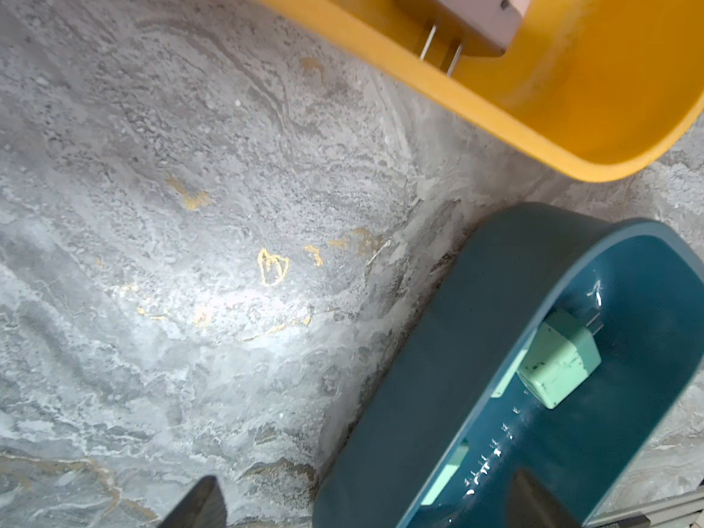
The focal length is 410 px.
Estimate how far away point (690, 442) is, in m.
0.487
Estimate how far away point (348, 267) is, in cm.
18.4
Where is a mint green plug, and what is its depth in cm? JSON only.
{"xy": [563, 356], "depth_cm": 23.7}
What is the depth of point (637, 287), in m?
0.237
